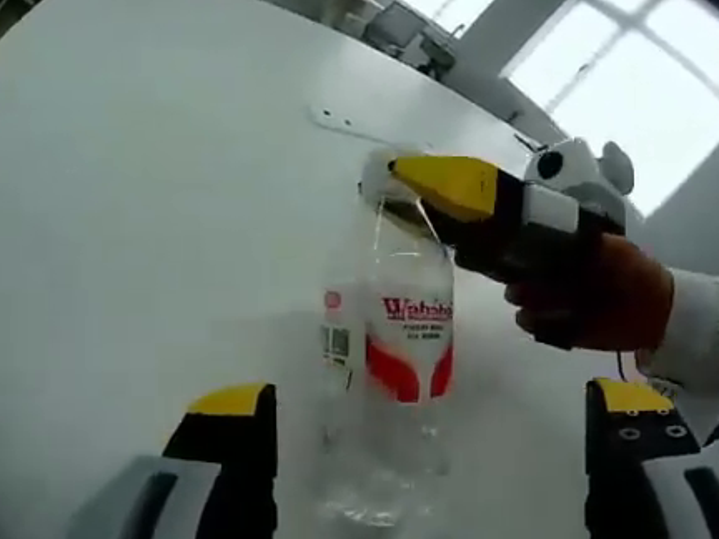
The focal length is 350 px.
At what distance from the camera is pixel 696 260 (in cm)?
149.4

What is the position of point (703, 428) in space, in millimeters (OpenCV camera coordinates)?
(1827, 1011, 1093)

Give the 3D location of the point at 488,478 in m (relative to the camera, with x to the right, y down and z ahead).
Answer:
(0.082, 0.153, 0.207)

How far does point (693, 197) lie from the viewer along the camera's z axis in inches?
57.86

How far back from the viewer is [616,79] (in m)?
1.782

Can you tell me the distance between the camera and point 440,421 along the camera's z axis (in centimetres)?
22.5

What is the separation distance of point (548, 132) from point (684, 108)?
1.123 metres

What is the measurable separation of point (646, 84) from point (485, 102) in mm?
1398

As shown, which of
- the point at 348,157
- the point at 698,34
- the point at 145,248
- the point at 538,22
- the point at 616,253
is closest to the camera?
the point at 616,253

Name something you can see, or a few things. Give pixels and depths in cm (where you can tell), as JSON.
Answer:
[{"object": "white table", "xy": [105, 187]}, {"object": "clear plastic bottle", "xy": [388, 370]}, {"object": "thin pale strip", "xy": [342, 122], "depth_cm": 45.6}]

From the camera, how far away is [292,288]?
240mm

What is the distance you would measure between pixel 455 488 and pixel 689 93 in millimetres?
2805

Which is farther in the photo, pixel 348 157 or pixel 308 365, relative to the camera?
pixel 348 157

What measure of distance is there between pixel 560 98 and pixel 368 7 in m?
2.028

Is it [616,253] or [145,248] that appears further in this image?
[145,248]

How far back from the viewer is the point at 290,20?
2.264 feet

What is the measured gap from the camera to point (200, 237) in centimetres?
22.2

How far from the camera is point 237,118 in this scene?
32.8 centimetres
